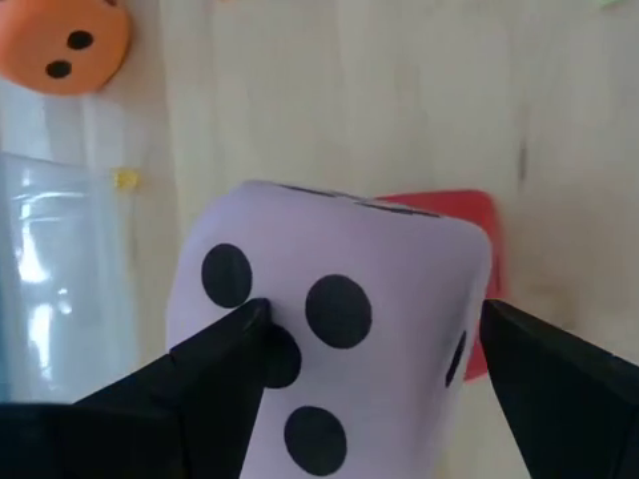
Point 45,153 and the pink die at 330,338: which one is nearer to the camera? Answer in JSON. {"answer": "pink die at 330,338"}
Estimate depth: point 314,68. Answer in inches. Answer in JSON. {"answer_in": 10.4}
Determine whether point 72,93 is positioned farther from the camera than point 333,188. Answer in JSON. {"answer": true}
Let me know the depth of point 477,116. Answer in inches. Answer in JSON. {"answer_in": 9.1}
